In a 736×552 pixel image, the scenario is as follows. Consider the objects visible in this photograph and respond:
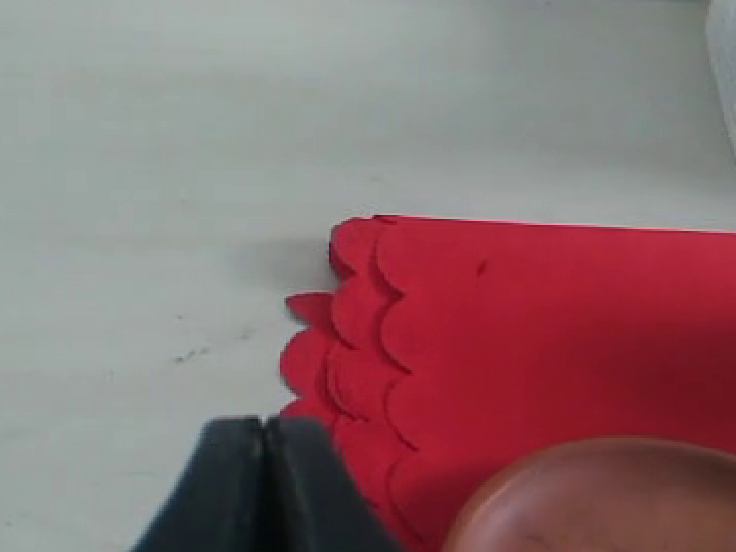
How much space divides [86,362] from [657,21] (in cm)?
43.2

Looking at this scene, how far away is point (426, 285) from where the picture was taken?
0.400 meters

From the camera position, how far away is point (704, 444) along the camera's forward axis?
1.174 feet

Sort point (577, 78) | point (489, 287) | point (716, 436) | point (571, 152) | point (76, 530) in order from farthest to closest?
point (577, 78)
point (571, 152)
point (489, 287)
point (716, 436)
point (76, 530)

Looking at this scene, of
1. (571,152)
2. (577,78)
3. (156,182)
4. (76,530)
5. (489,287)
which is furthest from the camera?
(577,78)

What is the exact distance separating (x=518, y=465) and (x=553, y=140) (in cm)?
24.0

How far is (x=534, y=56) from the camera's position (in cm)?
58.3

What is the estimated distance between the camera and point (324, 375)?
0.362m

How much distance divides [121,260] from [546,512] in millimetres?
194

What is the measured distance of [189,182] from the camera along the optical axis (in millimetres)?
453

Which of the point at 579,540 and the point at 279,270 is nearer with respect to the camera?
the point at 579,540

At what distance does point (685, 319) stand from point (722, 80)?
8.15 inches

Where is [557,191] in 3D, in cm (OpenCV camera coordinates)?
(8.7, -4.0, 47.6)

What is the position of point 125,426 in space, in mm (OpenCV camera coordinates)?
(-82, 51, 337)

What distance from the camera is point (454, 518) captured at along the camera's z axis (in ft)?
1.043

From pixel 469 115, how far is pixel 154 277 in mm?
205

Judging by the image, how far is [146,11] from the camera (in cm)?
58.5

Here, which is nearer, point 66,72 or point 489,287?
point 489,287

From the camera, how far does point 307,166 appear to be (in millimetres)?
473

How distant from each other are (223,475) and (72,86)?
0.449 meters

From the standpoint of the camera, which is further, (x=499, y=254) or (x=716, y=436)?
(x=499, y=254)

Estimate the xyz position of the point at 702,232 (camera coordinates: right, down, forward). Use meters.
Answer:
(0.141, -0.019, 0.450)

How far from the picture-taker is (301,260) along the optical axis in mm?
416
